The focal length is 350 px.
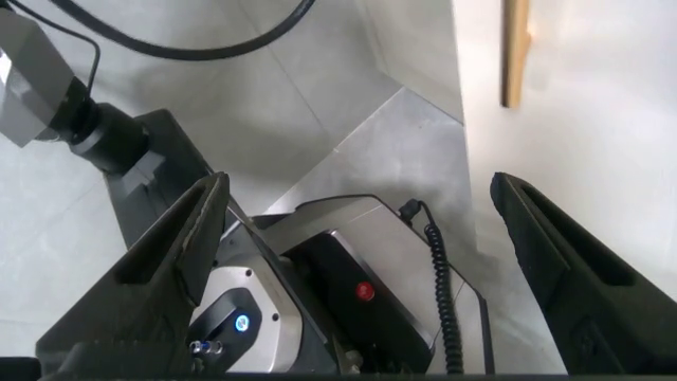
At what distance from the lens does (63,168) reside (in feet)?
1.98

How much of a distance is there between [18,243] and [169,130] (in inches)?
15.00

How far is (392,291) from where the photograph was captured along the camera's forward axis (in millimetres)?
532

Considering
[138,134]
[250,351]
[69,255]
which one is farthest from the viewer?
[69,255]

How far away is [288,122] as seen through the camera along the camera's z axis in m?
0.82

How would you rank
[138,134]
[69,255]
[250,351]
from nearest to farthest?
[250,351] < [138,134] < [69,255]

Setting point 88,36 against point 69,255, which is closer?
point 88,36

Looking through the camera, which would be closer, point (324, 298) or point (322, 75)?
point (324, 298)

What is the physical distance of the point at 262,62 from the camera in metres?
0.69

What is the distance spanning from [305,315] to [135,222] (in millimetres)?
310

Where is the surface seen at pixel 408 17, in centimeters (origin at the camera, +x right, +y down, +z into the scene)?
(11.4, -28.0, 56.1)

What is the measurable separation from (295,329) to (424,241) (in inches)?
10.02

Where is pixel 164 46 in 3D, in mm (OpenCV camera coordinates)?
(-292, -242, 579)

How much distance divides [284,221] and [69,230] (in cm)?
42.7

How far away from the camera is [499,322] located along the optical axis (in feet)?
2.13

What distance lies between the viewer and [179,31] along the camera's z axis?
57.3 cm

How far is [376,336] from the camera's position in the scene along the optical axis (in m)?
0.51

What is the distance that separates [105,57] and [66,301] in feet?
1.90

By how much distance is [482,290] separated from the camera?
681 mm

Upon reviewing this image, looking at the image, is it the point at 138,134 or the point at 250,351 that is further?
the point at 138,134

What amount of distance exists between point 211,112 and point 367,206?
0.38m

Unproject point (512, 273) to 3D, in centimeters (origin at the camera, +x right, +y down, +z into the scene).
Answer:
(33.8, 16.2, 67.4)

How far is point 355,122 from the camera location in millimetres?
940
